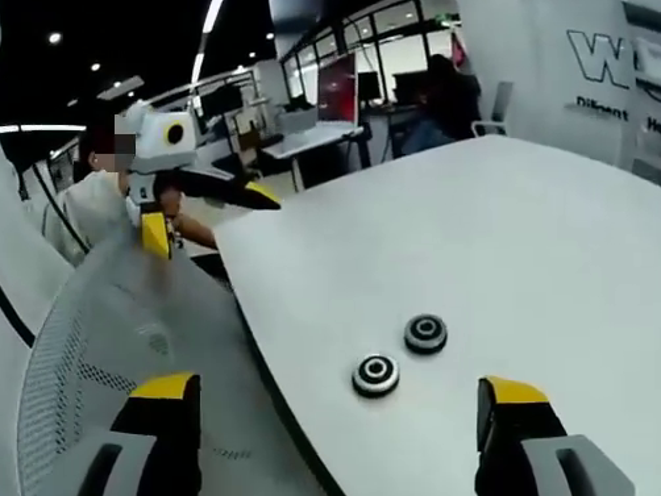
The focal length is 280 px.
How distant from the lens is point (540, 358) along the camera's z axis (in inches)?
8.04

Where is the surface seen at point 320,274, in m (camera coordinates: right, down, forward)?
(-0.014, 0.038, 0.396)

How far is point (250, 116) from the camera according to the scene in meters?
4.05

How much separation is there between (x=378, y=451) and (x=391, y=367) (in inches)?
3.08

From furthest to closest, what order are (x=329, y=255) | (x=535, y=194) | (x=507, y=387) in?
(x=535, y=194) > (x=329, y=255) > (x=507, y=387)

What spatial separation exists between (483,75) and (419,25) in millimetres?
1542

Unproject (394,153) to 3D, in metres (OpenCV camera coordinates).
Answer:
(0.512, -0.765, 2.118)

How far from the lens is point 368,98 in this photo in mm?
2493

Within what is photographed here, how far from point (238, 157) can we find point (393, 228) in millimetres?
3621

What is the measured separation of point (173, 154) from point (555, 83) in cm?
228.3

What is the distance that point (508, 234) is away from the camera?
387 millimetres

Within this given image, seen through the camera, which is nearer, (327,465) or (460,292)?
(327,465)

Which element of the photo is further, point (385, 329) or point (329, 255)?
point (329, 255)

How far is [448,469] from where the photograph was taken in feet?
0.49

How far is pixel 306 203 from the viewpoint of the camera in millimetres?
632

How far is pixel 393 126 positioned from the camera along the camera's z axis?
2.02 meters

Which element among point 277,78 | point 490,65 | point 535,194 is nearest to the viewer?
point 535,194

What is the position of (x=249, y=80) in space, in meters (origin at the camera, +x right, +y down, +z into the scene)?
(-1.540, -3.104, 4.376)

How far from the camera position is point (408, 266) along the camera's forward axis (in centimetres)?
37.3

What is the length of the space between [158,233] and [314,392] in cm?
19.8

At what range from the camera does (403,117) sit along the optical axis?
1.98 m

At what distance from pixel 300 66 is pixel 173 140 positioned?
5275mm

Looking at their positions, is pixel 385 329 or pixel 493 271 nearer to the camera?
pixel 385 329
